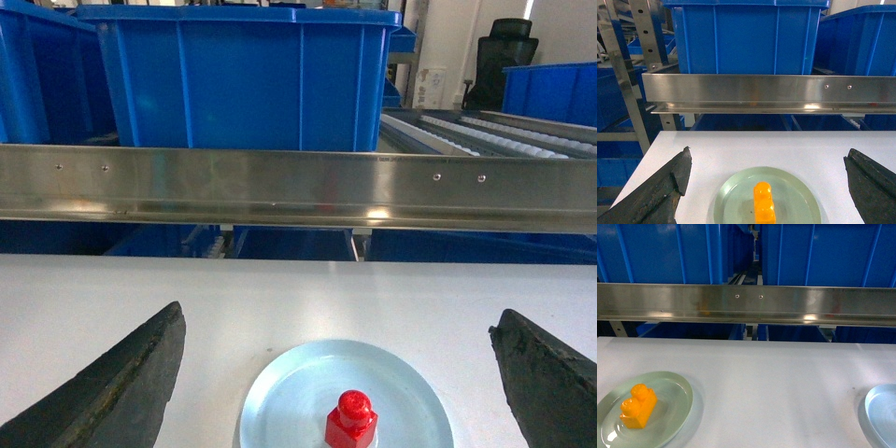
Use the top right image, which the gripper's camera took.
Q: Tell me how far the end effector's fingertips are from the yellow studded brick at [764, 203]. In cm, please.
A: 22.5 cm
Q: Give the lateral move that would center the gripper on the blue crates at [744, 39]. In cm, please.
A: left by 1.8 cm
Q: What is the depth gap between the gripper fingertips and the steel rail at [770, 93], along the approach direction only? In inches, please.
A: 13.3 in
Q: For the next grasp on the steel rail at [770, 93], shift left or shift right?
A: right
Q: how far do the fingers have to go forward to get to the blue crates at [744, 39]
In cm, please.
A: 36.2 cm
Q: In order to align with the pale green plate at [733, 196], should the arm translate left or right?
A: left
